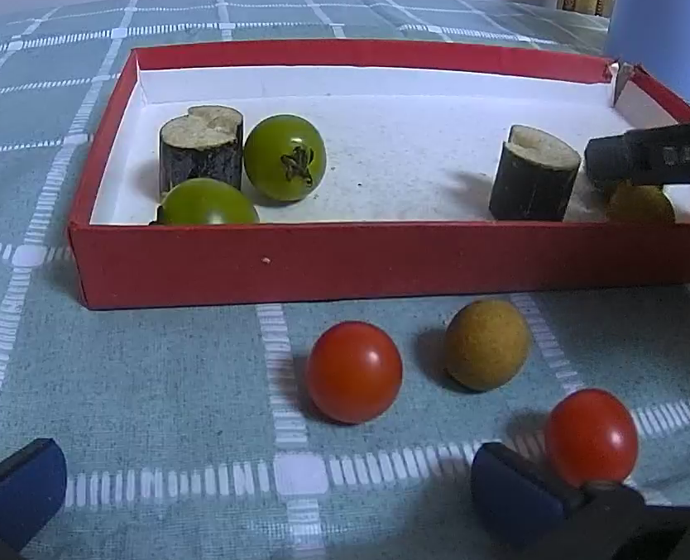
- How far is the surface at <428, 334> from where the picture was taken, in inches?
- 7.9 in
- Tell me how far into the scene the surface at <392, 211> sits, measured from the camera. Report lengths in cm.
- 25.4 cm
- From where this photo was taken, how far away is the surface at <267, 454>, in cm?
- 15.6 cm
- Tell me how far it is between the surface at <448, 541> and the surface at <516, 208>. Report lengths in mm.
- 148 mm
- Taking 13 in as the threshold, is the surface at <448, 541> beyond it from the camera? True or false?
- false
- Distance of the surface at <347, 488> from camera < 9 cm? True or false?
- false
